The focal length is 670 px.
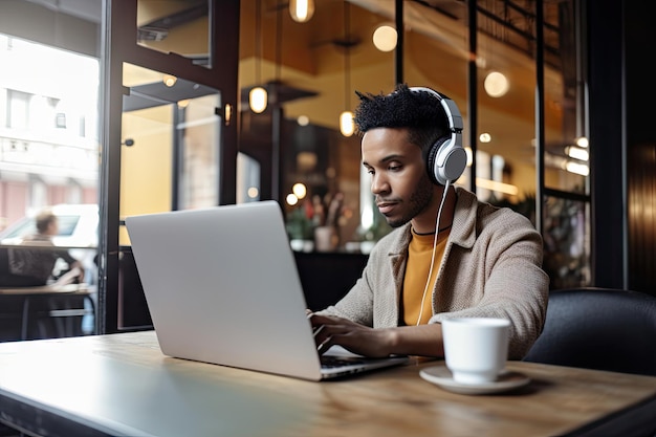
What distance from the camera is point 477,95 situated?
4195mm

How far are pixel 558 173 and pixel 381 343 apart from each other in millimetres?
3763

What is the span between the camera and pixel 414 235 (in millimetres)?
1624

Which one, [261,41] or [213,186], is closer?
[213,186]

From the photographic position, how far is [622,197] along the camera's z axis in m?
4.24

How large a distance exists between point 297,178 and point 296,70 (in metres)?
2.28

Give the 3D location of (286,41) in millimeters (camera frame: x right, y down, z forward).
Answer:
(-447, -1913, 7223)

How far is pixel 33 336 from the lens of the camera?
384cm

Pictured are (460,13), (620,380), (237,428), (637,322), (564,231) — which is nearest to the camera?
(237,428)

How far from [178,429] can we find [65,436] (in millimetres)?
176

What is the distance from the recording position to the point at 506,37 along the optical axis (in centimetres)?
457

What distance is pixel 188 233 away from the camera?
1.02 metres

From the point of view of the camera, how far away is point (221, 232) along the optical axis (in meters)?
0.96

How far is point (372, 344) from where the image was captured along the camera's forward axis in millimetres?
1077

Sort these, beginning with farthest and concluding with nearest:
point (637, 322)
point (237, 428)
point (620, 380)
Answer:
1. point (637, 322)
2. point (620, 380)
3. point (237, 428)

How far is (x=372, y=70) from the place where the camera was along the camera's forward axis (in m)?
7.60

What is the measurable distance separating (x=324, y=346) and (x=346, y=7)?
5.96 m

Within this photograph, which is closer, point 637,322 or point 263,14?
point 637,322

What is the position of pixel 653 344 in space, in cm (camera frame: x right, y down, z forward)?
(66, 26, 136)

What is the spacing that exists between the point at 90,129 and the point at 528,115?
310cm

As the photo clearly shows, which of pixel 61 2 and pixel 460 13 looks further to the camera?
pixel 460 13

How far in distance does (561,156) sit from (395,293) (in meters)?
3.54

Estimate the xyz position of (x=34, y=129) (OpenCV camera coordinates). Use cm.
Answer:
(-122, -37, 277)
